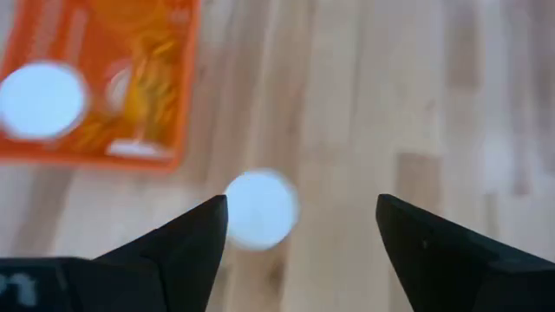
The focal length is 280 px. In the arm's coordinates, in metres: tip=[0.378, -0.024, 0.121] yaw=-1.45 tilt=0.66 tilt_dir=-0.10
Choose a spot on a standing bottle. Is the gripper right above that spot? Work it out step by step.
Standing bottle: at (259, 208)
Where the gripper would land: (281, 219)
Gap right in the picture ≈ -0.013 m
Gap up in the picture ≈ 0.007 m
Picture right, in the arm's axes = (cos(yaw), sin(yaw)) = (cos(-1.45), sin(-1.45)) = (0.121, -0.993)
Picture up, in the arm's axes = (-sin(yaw), cos(yaw)) = (0.993, 0.121)
Move = gap right × picture right + gap up × picture up = -0.013 × (0.121, -0.993) + 0.007 × (0.993, 0.121) = (0.005, 0.014) m
New position = tip + move = (0.378, -0.024) + (0.005, 0.014) = (0.383, -0.010) m
Distance to move = √(0.005² + 0.014²) = 0.015 m
Lined up (within 0.02 m)? 0.015 < 0.02, so yes
